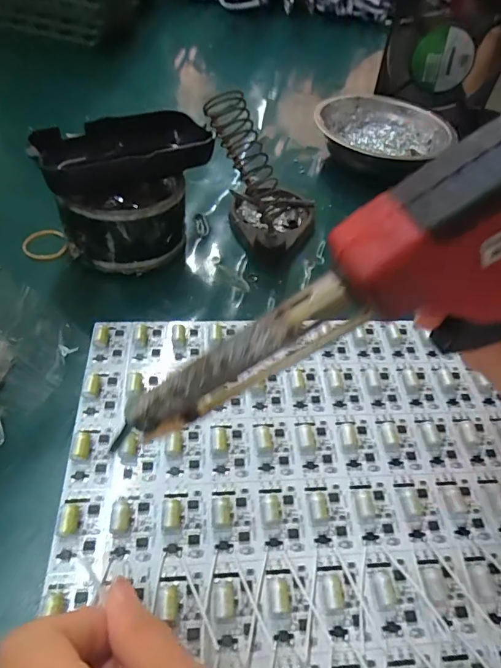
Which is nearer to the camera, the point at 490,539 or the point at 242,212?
the point at 490,539

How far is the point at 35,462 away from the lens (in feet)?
0.718

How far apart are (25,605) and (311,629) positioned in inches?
4.58

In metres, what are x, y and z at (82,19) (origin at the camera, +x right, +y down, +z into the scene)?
(-0.225, -0.420, 0.596)

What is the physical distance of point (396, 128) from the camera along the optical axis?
1.424 ft

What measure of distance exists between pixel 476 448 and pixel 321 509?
0.096 m

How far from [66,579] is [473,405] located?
22.5 centimetres

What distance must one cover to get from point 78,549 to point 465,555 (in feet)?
0.568

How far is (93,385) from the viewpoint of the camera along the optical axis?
0.239 metres

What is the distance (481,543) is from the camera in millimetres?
208

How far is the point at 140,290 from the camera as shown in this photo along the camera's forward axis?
30.9 cm

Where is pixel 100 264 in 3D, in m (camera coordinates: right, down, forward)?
(-0.099, -0.046, 0.296)

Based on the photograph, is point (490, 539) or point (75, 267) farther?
point (75, 267)

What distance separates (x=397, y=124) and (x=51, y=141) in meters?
0.324

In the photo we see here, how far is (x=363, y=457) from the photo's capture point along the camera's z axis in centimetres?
23.0

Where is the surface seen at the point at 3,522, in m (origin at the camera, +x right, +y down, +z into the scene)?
(-0.110, 0.084, 0.199)

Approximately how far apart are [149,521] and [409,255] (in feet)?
0.529

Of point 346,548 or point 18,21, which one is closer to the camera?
point 346,548

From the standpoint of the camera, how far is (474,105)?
19.13 inches

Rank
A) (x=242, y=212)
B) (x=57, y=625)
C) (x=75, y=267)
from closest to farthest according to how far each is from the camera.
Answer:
(x=57, y=625)
(x=75, y=267)
(x=242, y=212)

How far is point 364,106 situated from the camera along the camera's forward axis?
43.9 cm

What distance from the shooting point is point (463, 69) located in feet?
1.465

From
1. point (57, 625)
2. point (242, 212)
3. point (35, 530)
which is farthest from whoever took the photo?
point (242, 212)
